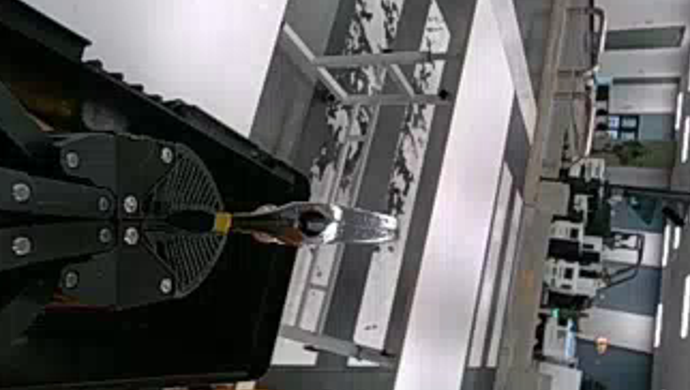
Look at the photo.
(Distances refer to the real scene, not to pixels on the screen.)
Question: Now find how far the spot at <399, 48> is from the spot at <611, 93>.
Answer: 9.71 metres.

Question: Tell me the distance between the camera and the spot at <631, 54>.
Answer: 9.83 metres.

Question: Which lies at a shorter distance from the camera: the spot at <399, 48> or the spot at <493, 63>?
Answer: The spot at <493, 63>.

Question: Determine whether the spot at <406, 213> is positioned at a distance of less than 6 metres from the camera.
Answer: Yes.

